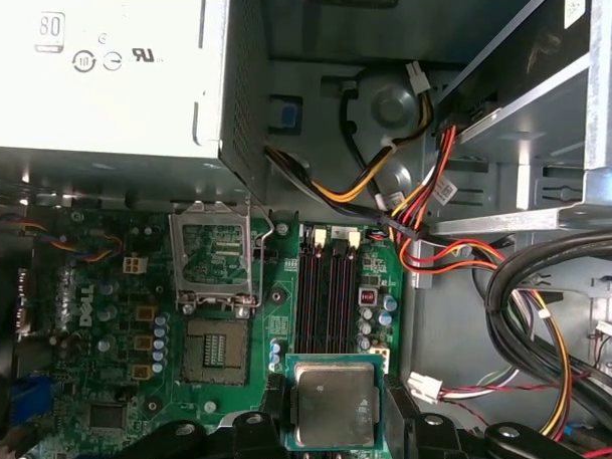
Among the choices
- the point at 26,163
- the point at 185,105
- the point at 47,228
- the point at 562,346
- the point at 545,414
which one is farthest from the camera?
the point at 545,414

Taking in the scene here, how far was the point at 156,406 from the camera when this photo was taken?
25.0 cm

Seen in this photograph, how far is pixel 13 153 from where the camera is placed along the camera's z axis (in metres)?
0.124

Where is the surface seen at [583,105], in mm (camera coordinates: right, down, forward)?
(109, -48, 155)

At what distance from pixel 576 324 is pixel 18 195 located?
38.1cm

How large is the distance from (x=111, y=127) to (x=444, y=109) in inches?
7.84

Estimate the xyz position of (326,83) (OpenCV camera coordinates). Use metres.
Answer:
(0.014, -0.098, 0.269)

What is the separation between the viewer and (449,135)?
217 millimetres

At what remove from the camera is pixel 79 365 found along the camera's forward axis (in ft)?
0.822

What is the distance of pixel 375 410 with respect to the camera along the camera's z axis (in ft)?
0.494

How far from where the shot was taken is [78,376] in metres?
0.250

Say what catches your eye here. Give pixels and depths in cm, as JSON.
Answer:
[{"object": "cpu", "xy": [334, 392], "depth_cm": 15.2}, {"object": "open socket", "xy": [215, 351], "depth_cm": 25.1}, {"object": "board", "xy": [116, 332], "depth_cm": 25.2}]

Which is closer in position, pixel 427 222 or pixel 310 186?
pixel 310 186

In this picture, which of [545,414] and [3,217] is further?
[545,414]

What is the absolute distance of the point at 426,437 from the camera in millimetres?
99

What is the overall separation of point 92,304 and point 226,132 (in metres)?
0.189

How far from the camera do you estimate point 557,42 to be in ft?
0.458

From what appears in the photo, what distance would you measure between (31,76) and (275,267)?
0.551 ft
